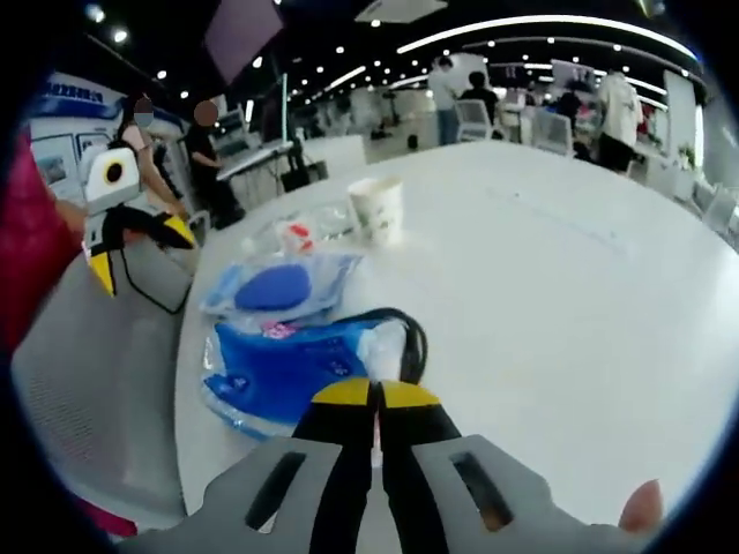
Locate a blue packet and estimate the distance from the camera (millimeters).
284,360, 142 mm
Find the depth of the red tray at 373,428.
Red tray not found.
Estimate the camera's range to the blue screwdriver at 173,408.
Not in frame.
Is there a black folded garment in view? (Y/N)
N.
